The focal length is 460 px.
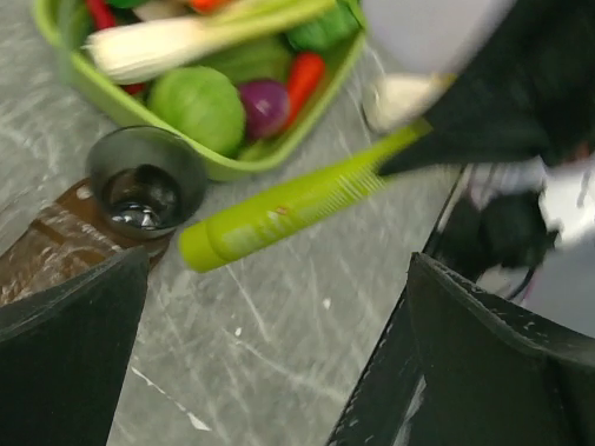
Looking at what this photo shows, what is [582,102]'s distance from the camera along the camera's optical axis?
182 millimetres

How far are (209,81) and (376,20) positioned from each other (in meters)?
0.448

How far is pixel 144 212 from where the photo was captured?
41.2cm

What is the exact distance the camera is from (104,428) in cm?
11.8

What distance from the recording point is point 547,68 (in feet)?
0.558

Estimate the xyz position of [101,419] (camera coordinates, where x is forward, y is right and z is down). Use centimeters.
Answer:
(11.7, -4.9, 5.0)

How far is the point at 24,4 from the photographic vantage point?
47.6 centimetres

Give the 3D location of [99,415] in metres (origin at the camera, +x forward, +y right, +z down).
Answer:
(0.115, -0.049, 0.048)

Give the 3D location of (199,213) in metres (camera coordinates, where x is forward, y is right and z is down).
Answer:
(0.477, -0.101, -0.010)

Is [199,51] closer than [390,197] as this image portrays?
Yes

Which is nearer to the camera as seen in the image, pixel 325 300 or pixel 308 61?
pixel 325 300

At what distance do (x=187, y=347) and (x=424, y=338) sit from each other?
1.093ft

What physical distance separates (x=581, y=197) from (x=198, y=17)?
1.388 feet

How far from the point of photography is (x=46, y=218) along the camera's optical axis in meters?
0.383

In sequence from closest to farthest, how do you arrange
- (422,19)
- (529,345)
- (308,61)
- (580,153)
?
(529,345) → (580,153) → (308,61) → (422,19)

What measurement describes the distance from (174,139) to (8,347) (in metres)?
0.277

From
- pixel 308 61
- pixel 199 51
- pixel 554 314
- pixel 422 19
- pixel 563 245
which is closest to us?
pixel 199 51

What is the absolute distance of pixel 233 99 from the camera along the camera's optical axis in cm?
43.5

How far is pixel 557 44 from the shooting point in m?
0.164

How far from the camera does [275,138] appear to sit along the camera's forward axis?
530 millimetres

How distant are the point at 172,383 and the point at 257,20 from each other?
1.228 ft

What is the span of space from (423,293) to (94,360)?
0.087 metres

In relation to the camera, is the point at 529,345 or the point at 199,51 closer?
the point at 529,345
